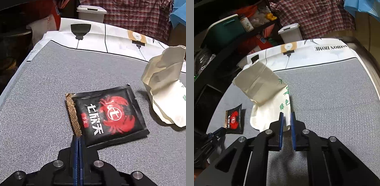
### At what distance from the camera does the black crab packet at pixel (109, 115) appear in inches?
About 5.4 inches.

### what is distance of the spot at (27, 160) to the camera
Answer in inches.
About 3.7 inches.

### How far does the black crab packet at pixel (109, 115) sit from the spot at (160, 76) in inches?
About 4.5 inches.

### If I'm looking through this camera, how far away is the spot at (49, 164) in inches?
About 2.7 inches.

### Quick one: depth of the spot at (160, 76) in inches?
About 7.1 inches.

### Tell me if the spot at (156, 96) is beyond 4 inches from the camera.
Yes.

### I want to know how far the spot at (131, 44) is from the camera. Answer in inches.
About 12.6 inches.

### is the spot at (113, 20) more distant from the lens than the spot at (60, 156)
Yes.

